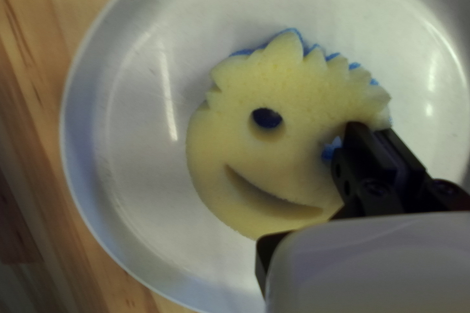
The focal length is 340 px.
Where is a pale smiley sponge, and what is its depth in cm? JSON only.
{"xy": [263, 183], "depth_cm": 17.1}
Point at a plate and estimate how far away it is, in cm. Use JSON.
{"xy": [422, 24], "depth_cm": 17.2}
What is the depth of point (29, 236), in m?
0.25
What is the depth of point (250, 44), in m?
0.18
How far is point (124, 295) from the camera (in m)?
0.27
